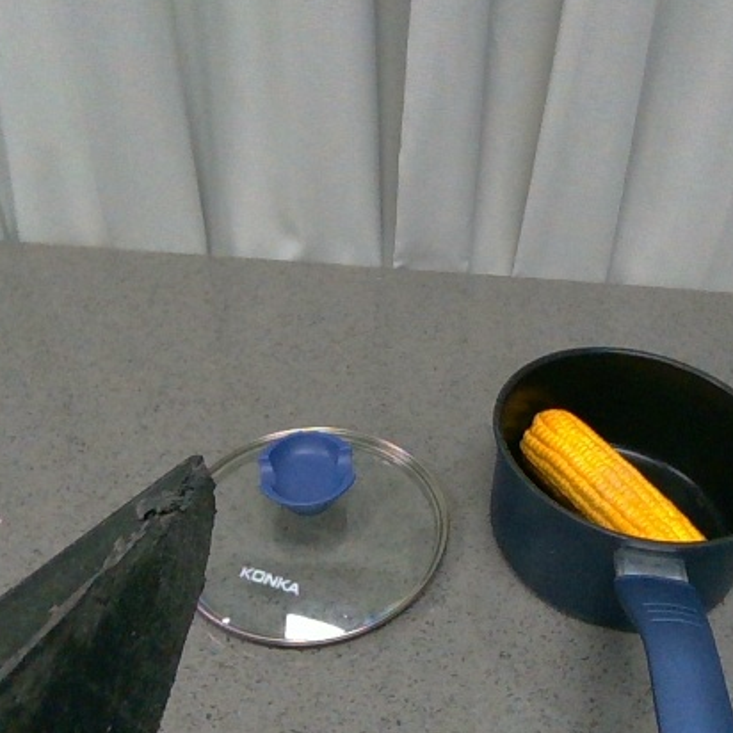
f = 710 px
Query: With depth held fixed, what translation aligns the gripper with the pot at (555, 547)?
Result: Right 5.2 cm and down 21.1 cm
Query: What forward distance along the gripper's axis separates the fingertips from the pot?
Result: About 19.5 cm
